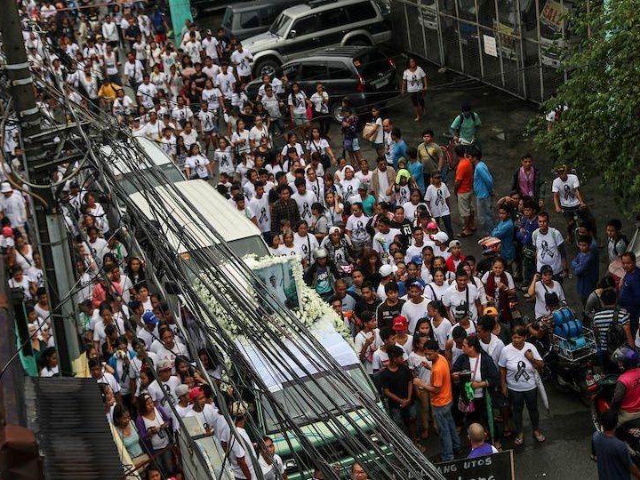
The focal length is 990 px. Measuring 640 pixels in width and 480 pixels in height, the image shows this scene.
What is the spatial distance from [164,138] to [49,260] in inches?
357

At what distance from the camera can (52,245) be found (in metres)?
10.7

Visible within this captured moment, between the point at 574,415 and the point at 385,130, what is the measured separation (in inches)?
327

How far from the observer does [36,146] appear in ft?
33.7

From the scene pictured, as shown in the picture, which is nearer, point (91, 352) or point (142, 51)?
point (91, 352)

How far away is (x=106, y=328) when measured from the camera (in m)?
12.3

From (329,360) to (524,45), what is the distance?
1509 cm

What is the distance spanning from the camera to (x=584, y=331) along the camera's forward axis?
11853mm

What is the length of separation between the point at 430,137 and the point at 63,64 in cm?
1282

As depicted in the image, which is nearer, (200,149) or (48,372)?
(48,372)

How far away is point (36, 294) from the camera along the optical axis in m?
14.3

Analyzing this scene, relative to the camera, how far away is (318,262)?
549 inches

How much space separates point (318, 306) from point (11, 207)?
7.72m

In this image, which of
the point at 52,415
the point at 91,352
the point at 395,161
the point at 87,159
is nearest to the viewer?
the point at 52,415

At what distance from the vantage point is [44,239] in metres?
10.7

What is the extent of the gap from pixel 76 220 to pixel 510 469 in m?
7.44

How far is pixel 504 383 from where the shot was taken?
1111cm

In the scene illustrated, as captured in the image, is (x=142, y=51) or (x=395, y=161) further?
(x=142, y=51)

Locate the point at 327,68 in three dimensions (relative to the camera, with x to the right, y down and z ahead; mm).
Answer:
(171, -3892, 22483)

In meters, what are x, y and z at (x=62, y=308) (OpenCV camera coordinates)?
(-2.93, 0.79, 11.19)

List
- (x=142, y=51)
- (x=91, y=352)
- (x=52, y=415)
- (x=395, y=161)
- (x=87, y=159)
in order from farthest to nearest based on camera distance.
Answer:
(x=142, y=51), (x=395, y=161), (x=91, y=352), (x=87, y=159), (x=52, y=415)

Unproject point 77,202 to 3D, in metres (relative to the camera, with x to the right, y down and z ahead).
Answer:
(-4.31, -0.67, 17.48)

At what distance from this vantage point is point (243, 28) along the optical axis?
27606 mm
